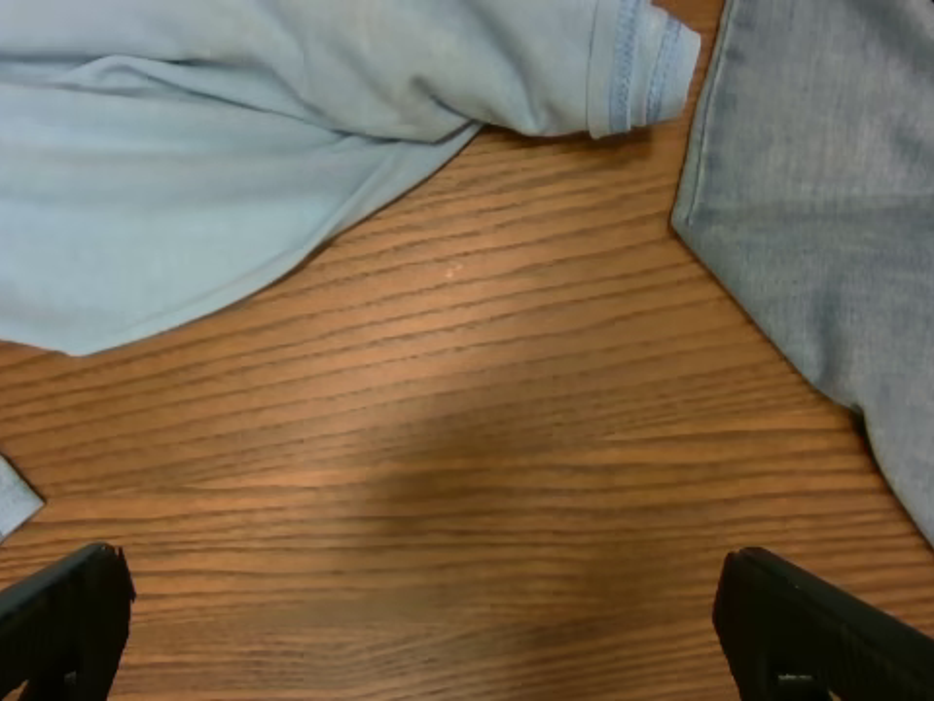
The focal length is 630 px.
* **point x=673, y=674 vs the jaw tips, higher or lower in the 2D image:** lower
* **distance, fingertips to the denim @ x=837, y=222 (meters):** 0.25
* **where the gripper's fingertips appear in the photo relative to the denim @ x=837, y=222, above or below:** below
